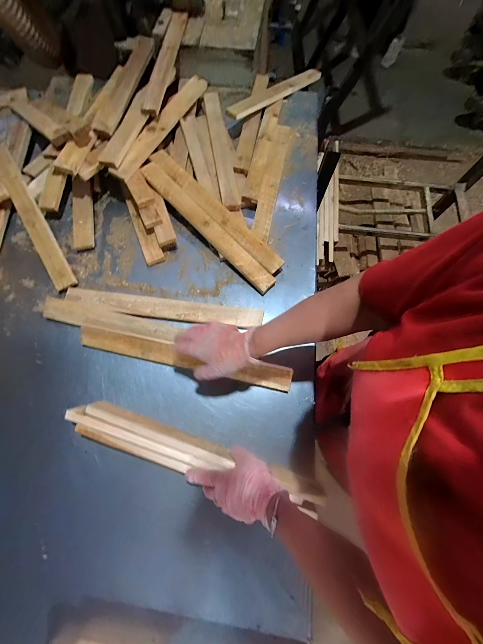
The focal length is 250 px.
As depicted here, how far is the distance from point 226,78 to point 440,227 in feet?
5.377

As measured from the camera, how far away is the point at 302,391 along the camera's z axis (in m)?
0.575

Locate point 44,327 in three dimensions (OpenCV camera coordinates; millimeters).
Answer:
(-494, 13, 630)

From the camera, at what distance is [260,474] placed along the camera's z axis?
42.6 centimetres

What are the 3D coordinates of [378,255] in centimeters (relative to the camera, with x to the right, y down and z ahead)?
(60.6, -29.3, 110.8)

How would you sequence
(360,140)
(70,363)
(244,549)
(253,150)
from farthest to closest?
(360,140), (253,150), (70,363), (244,549)

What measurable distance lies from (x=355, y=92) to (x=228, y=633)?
298.1cm

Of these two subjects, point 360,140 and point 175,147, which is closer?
point 175,147

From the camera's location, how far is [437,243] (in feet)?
0.838

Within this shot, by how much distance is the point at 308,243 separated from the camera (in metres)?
0.725

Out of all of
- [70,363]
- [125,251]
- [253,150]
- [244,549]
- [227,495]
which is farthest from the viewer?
[253,150]

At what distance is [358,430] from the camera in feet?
0.907

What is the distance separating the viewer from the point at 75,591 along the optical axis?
0.461 meters

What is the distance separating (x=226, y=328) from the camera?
48.2 cm

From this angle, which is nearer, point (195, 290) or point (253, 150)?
point (195, 290)

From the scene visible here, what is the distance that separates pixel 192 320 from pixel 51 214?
1.823 feet

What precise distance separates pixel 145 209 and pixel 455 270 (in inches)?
27.81

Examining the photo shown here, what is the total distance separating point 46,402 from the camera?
0.568 m

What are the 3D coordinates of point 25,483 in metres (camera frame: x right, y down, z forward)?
(-0.443, 0.330, 0.514)

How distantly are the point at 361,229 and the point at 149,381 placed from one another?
37.65 inches

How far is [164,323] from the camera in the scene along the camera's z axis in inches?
24.26

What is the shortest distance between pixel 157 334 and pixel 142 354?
0.056m

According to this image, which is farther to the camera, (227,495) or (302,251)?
(302,251)
